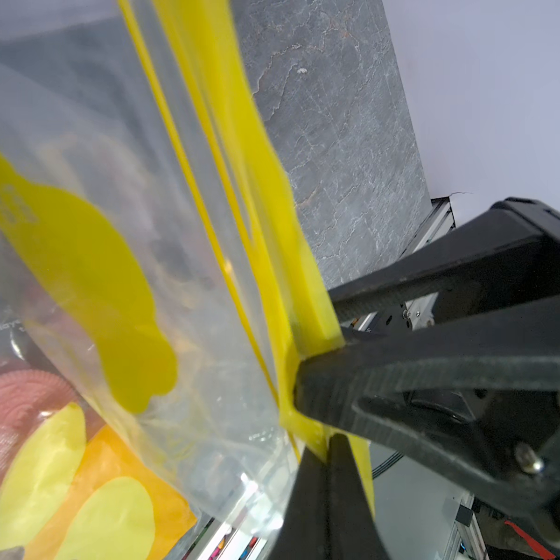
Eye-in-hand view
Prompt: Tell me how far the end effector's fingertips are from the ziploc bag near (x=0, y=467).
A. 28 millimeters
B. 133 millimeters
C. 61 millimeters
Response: B

